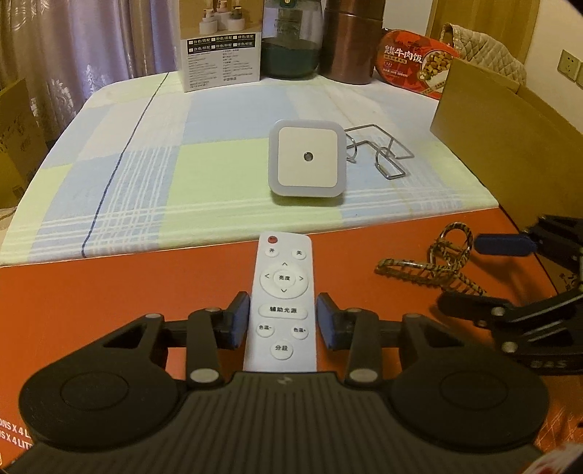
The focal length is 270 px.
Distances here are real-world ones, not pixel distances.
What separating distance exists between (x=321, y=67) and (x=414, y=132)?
235 millimetres

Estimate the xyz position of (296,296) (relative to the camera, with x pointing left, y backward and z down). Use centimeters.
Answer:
(-0.6, -15.7, 3.8)

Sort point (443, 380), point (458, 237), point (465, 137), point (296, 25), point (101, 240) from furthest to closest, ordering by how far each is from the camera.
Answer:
point (296, 25) → point (465, 137) → point (458, 237) → point (101, 240) → point (443, 380)

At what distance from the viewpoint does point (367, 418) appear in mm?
46

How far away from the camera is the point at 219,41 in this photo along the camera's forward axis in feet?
1.09

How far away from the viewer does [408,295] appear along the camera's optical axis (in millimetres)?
182

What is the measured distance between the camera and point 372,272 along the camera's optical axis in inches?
7.62

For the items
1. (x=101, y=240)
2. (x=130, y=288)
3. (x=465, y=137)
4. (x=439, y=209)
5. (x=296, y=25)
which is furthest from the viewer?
(x=296, y=25)

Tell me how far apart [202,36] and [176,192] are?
0.890 feet

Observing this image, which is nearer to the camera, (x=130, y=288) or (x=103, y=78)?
(x=130, y=288)

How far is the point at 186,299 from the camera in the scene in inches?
6.69

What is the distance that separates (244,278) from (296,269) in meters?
0.04

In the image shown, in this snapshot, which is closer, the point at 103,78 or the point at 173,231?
the point at 173,231

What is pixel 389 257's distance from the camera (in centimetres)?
20.3

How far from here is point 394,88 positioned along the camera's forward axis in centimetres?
46.2

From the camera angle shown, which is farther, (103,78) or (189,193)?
(103,78)

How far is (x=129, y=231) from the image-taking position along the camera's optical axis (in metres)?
0.20

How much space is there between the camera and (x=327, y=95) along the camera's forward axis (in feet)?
1.29

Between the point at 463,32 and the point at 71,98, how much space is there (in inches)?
65.73

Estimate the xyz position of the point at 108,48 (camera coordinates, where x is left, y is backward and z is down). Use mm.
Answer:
(840, -863, -874)

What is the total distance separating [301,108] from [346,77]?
17.0 centimetres

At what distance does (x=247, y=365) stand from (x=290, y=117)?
0.30m

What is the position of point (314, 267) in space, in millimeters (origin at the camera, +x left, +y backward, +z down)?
(-21, -194, 25)
